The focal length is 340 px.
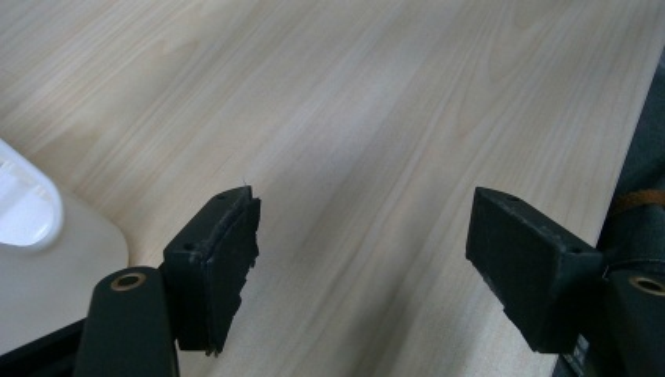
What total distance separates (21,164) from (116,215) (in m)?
0.066

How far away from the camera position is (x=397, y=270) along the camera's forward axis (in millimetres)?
146

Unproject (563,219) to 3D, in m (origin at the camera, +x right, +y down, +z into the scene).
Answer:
(0.102, 0.013, 0.149)

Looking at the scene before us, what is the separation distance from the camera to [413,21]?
204 millimetres

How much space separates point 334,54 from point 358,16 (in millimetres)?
33

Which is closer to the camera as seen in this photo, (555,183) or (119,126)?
(555,183)

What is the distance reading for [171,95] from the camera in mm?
196

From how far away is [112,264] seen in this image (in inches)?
5.58

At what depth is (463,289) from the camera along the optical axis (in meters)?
0.141

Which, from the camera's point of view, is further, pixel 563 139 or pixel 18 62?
pixel 18 62

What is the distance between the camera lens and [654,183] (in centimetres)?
25.3

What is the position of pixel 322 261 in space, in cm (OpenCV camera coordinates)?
(-0.5, 3.2, 15.0)

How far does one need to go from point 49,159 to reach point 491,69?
0.811ft

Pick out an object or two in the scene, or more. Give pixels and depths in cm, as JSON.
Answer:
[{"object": "tray", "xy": [25, 209], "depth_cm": 17.2}]

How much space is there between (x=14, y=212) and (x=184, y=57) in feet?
0.400

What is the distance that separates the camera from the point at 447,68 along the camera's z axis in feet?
0.616

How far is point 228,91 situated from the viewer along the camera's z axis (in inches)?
7.63

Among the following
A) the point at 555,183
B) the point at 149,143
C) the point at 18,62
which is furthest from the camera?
the point at 18,62
